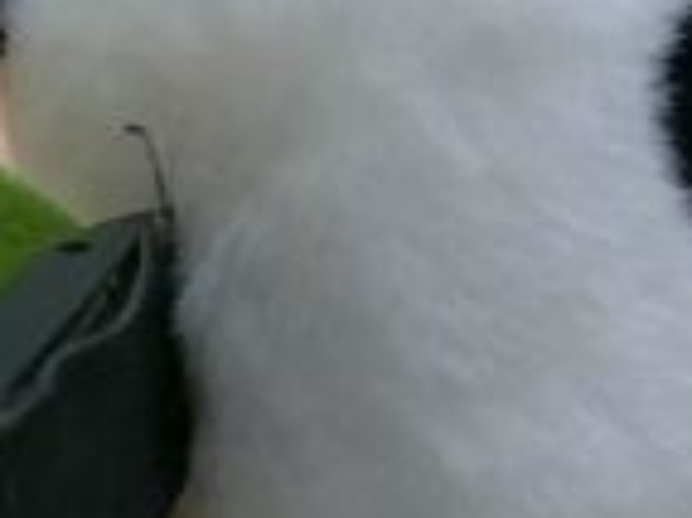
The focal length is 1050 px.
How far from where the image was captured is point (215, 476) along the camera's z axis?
0.096 m

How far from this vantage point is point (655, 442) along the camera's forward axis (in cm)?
8.4

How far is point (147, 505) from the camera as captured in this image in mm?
87

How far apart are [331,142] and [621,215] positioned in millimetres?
26

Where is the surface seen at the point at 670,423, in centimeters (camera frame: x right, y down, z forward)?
(2.7, 1.4, 8.4)

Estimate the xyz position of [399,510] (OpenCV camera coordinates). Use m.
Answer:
(0.005, 0.022, 0.092)

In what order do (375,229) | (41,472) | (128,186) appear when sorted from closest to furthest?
(41,472) < (375,229) < (128,186)

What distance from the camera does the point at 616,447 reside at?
0.085 meters

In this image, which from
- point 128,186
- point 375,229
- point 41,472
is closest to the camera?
point 41,472

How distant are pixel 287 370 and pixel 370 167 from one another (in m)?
0.021

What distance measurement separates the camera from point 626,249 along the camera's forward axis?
84mm

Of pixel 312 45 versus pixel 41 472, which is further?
pixel 312 45

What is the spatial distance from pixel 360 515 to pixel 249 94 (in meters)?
0.040

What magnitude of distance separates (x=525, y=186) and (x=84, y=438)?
3.9 centimetres

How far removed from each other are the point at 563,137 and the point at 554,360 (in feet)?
0.060

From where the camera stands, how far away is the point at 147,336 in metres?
0.087

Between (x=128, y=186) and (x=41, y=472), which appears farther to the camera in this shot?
(x=128, y=186)

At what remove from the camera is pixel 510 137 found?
0.279 feet

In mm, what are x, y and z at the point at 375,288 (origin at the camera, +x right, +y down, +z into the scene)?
(3, 2, 91)

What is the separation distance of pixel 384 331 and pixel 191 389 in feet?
0.060

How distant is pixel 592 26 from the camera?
0.272 feet

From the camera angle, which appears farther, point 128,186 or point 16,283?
point 128,186

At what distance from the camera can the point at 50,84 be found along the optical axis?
11.5 centimetres
